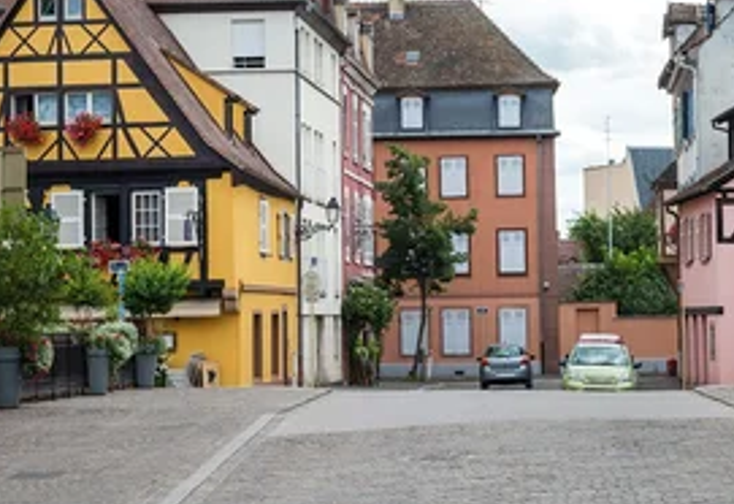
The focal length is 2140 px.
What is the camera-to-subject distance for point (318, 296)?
6433 centimetres

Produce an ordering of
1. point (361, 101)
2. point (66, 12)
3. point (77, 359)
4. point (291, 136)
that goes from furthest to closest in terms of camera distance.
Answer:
point (361, 101)
point (291, 136)
point (66, 12)
point (77, 359)

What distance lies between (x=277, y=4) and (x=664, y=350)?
25.3 metres

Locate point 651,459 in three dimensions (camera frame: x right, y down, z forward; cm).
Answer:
(294, 214, 2204)

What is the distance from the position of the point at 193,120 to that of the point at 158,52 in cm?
232

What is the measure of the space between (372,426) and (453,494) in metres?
7.46

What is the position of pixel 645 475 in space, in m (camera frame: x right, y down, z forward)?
(2.68, 2.15, 20.54)

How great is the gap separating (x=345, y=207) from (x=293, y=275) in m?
10.1

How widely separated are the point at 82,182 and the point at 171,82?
3269 mm

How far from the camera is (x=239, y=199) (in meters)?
53.2

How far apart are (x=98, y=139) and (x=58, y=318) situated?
787 inches

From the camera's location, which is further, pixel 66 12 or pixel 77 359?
pixel 66 12

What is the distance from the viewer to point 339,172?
69.5 m

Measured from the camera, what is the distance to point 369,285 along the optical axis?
7193 centimetres

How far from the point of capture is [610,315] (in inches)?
3106

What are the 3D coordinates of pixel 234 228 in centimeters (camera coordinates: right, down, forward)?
(-322, -56, 5253)

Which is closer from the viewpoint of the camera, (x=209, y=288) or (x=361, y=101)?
(x=209, y=288)

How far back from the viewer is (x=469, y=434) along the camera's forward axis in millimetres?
25042

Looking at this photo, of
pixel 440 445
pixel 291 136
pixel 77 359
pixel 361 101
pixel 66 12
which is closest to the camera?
pixel 440 445

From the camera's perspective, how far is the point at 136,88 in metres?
51.9

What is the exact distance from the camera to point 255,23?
60462 mm

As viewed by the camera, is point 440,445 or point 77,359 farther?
point 77,359

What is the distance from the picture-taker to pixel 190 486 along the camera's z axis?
20289mm
